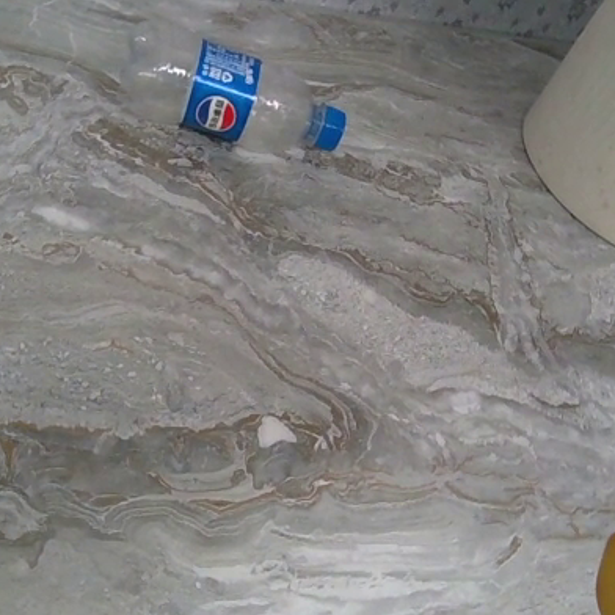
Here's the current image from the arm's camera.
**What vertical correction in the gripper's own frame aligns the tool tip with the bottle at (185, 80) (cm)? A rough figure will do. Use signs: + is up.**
5

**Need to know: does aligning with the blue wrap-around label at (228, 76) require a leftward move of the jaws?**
yes

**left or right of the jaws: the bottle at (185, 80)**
left

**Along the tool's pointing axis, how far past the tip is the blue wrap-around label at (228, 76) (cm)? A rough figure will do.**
37

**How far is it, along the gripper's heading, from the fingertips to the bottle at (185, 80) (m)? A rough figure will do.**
0.37

